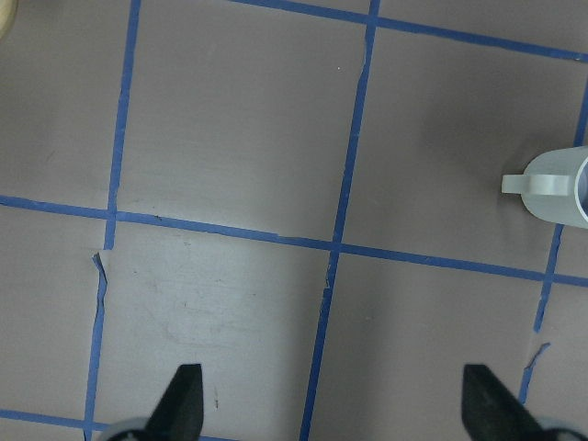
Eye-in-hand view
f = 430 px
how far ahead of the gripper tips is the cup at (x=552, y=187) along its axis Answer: Roughly 9.0 in.
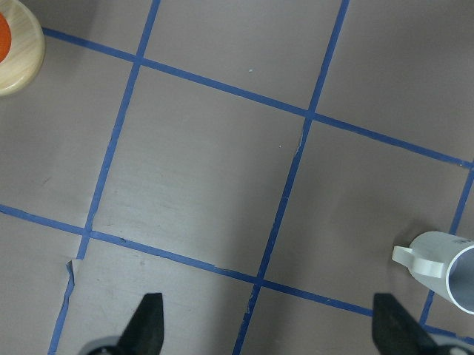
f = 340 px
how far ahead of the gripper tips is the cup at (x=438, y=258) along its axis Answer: Roughly 9.5 in.
